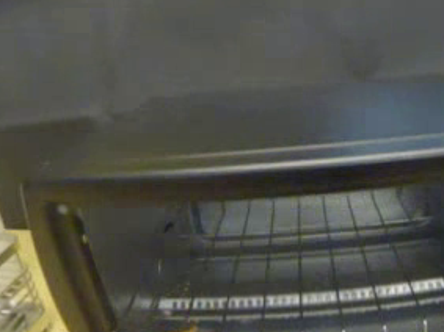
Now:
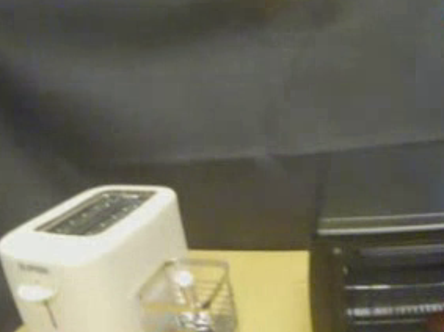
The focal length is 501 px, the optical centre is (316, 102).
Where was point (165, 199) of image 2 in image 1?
out of view
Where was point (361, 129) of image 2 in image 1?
[212, 82]
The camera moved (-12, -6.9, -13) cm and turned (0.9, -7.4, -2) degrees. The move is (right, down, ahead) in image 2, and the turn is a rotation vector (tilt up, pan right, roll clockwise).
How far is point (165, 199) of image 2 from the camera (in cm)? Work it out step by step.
Same point in image 1: out of view, so can't triangulate
Depth by eye ≈ 59.1 cm
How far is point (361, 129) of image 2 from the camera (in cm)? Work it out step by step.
Same point in image 1: (212, 82)
Lens distortion: small
With the camera's turn undone = (212, 82) rotated by (-0.9, 7.4, 2) degrees = (279, 88)
Parallax in x = 279 − 361 = -82 px
Pixels from centre = 279 − 316 = -37 px
Depth = (focal length × move right − pixels from centre × move ahead) / parallax = (501 × (-12) − (-37) × (-13)) / (-82) = (-6012 − 481) / (-82) = -6493 / (-82) = 79.2 cm
